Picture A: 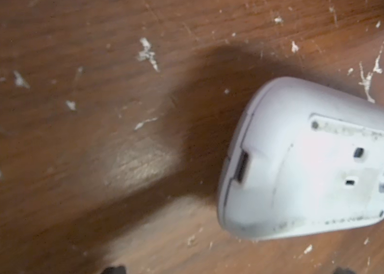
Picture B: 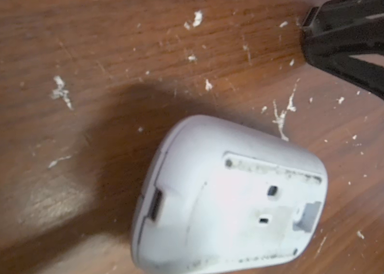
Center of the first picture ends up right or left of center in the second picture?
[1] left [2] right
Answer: 1
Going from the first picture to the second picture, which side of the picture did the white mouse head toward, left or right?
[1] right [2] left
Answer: 2
